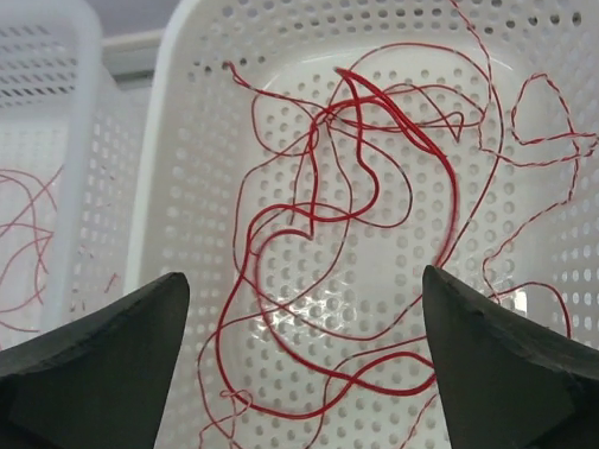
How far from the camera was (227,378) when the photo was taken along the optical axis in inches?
12.09

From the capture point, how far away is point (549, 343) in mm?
84

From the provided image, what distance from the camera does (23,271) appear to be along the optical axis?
1.196ft

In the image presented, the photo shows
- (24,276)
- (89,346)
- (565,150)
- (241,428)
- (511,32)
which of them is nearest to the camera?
(89,346)

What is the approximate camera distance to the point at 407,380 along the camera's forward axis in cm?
28.2

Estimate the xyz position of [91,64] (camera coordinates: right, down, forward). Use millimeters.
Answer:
(-113, -87, 258)

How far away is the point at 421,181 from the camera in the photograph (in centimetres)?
29.6

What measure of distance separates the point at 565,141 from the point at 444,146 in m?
0.07

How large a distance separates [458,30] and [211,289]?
22.8cm

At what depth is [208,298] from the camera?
304mm

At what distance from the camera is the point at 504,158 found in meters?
0.28

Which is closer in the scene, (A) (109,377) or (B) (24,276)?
(A) (109,377)

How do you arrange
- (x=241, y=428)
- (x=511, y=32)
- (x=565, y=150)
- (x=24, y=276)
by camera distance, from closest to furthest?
(x=565, y=150) → (x=511, y=32) → (x=241, y=428) → (x=24, y=276)

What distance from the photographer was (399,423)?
0.28m

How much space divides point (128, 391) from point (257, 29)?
25.2 cm

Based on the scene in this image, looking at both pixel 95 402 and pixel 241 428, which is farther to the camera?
pixel 241 428

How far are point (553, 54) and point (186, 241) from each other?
0.763 ft

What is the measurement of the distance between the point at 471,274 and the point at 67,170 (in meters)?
0.24

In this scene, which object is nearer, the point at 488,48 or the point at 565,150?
the point at 565,150

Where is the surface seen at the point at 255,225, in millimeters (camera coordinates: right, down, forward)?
(-29, 0, 321)

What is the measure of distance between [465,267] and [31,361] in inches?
9.80

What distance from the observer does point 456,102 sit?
0.29 metres

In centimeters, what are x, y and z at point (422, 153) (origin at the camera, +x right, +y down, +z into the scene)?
(7.9, -4.5, 29.7)
